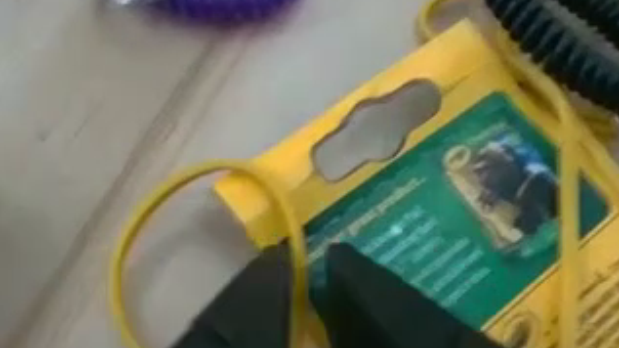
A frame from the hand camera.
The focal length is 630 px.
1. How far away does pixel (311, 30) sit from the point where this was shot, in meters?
about 0.147 meters
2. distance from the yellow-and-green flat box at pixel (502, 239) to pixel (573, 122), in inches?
about 1.2 inches
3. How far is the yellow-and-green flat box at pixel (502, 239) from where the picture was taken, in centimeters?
about 12.4 centimeters
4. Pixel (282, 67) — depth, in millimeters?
about 142 millimeters
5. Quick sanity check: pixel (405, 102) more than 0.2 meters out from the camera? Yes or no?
no
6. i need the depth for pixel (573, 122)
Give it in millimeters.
about 135 millimeters
